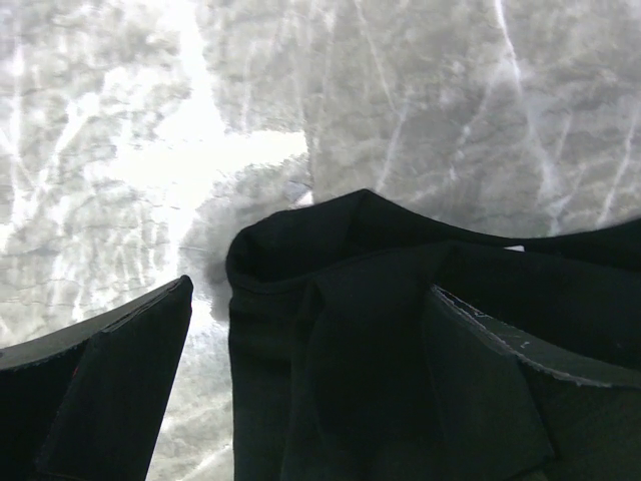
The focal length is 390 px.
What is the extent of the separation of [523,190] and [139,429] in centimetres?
15.2

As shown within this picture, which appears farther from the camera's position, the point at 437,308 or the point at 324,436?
the point at 324,436

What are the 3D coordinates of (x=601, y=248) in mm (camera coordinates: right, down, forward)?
(108, 2, 148)

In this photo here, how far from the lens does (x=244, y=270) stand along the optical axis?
0.511 feet

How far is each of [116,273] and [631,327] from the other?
0.679ft

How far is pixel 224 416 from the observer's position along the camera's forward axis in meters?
0.178

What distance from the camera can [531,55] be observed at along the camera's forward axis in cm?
13.8

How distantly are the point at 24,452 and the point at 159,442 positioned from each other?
0.131 m

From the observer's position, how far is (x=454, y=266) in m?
0.150

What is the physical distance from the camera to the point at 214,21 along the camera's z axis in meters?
0.141

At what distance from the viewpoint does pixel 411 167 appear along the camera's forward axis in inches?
5.87

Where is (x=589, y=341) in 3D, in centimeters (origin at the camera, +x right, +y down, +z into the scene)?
(10.5, 3.8, 15.1)

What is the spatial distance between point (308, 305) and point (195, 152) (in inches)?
2.91

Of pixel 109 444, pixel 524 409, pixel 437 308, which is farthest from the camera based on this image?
pixel 437 308

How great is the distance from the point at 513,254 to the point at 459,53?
0.076 metres

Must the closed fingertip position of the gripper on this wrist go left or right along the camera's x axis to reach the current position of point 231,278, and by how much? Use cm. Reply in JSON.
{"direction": "left", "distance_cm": 2.9}

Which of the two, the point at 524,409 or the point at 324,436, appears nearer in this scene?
the point at 524,409

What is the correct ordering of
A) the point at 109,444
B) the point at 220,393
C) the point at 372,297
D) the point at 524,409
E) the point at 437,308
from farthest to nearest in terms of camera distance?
the point at 220,393 > the point at 372,297 > the point at 437,308 > the point at 109,444 > the point at 524,409

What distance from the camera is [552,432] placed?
0.063m

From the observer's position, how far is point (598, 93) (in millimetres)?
139

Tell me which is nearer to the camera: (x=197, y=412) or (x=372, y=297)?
(x=372, y=297)

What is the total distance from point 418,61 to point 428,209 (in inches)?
2.14

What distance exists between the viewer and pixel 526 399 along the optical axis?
2.77 inches

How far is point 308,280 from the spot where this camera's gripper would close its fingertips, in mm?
4

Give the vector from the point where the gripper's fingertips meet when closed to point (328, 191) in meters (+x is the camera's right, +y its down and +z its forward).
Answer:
(0.009, -0.038, 0.004)

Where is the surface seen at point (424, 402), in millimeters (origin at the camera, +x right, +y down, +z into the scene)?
(41, 62, 152)

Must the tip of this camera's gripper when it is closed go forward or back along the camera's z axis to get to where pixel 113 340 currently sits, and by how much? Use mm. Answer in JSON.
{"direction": "back", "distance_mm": 56}
